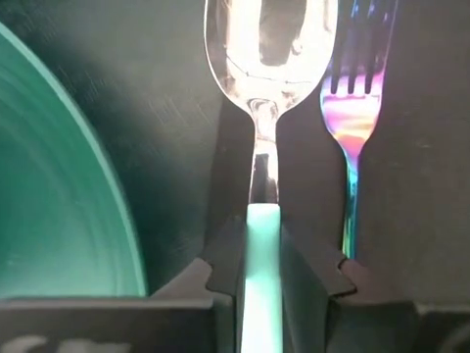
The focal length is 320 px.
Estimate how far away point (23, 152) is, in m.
0.125
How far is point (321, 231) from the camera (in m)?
0.129
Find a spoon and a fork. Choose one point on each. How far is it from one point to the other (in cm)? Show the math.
Spoon: pixel (267, 35), depth ≈ 10.0 cm
Fork: pixel (351, 98), depth ≈ 12.1 cm
Gap in the image plane ≈ 3.8 cm
Depth gap = 12.1 − 10.0 = 2.1 cm
Straight-line distance = √(gap in the image plane² + depth gap²) = √(3.8² + 2.1²) = 4.3 cm
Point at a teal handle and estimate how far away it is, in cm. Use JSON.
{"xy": [261, 332], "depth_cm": 10.0}
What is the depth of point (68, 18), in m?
0.127
